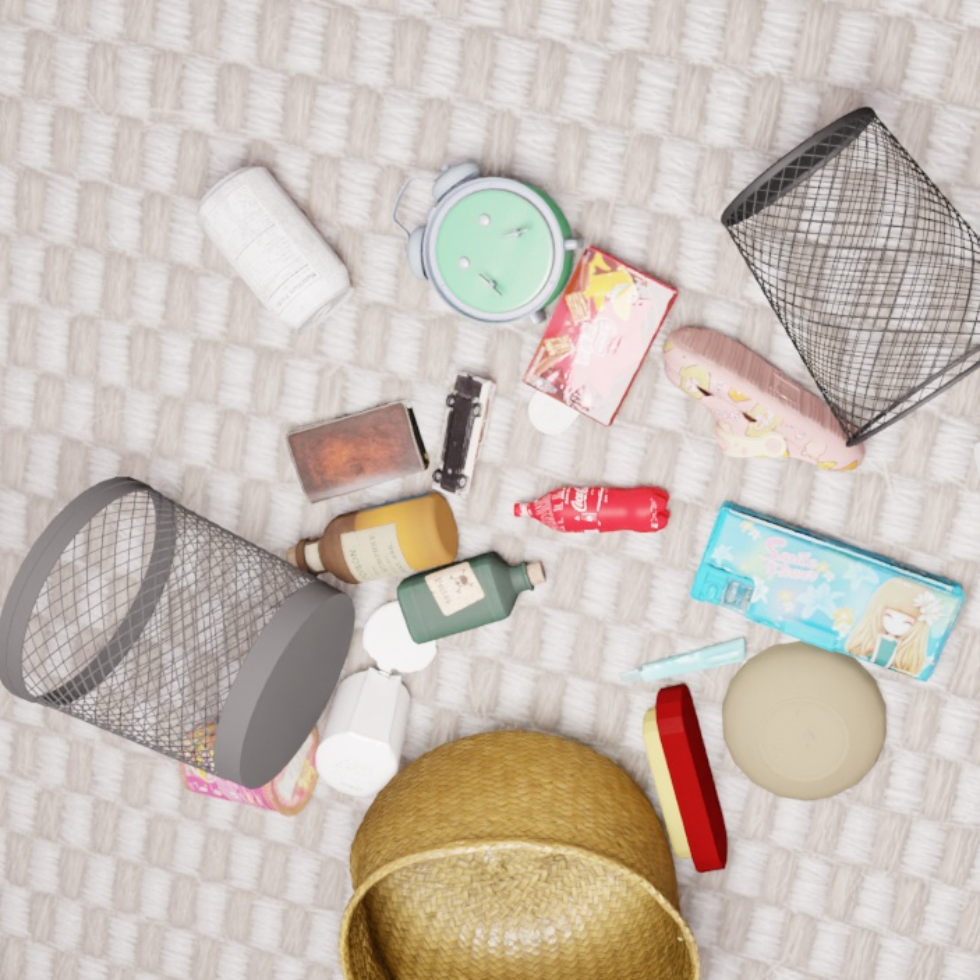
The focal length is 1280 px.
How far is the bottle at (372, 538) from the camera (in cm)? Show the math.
Edge pixels: (286, 559), (454, 518)
Physical span ≈ 16.0 cm
Span in pixels = sqrt((454 - 286)^2 + (559 - 518)^2) = 173 px
Distance = focal length * physical span / span in pixels = 1280 * 16.0 / 173 = 118.4 cm
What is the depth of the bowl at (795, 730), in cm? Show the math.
Edge pixels: (722, 722), (887, 722)
Physical span ≈ 15.0 cm
Span in pixels = 887 - 722 = 165 px
Distance = focal length * physical span / span in pixels = 1280 * 15.0 / 165 = 116.4 cm
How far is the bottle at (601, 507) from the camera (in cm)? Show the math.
Edge pixels: (512, 509), (669, 510)
Physical span ≈ 14.2 cm
Span in pixels = sqrt((669 - 512)^2 + (510 - 509)^2) = 157 px
Distance = focal length * physical span / span in pixels = 1280 * 14.2 / 157 = 115.8 cm
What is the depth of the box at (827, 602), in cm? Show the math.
Edge pixels: (705, 550), (948, 637)
Physical span ≈ 23.0 cm
Span in pixels = sqrt((948 - 705)^2 + (637 - 550)^2) = 258 px
Distance = focal length * physical span / span in pixels = 1280 * 23.0 / 258 = 114.1 cm
